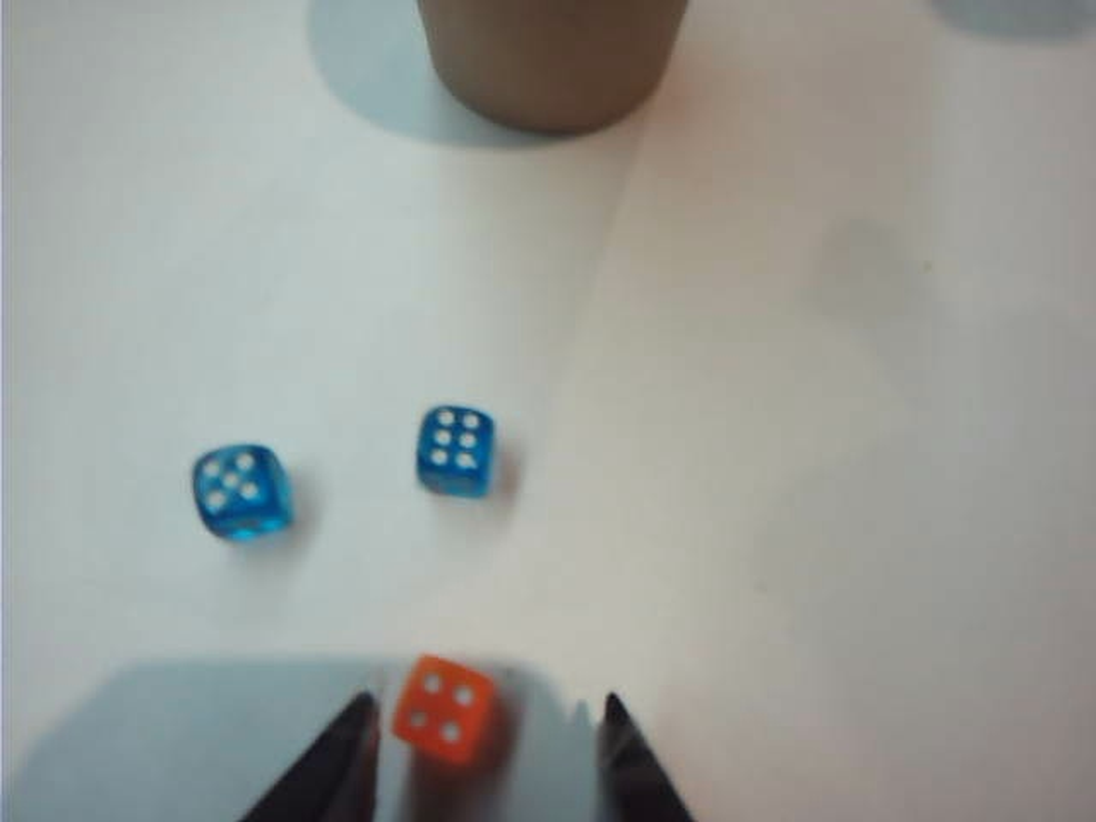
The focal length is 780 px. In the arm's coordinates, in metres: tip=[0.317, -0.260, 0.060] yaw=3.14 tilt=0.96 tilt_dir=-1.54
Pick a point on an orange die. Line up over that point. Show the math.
Orange die: at (442, 711)
Going straight down, the gripper lands at: (508, 738)
Offset right in the picture ≈ -0.008 m
Offset up in the picture ≈ 0.003 m
Picture right, in the arm's axes = (cos(yaw), sin(yaw)) = (cos(3.14), sin(3.14)) = (-1.000, 0.002)
Picture up, in the arm's axes = (-sin(yaw), cos(yaw)) = (-0.002, -1.000)
Move = offset right * picture right + offset up * picture up = -0.008 * (-1.000, 0.002) + 0.003 * (-0.002, -1.000) = (0.008, -0.003) m
New position = tip + move = (0.317, -0.260) + (0.008, -0.003) = (0.325, -0.263) m
Length of the move = sqrt(0.008^2 + (-0.003)^2) = 0.009 m
Lined up to begin with (within 0.02 m)? 0.009 < 0.02, so yes
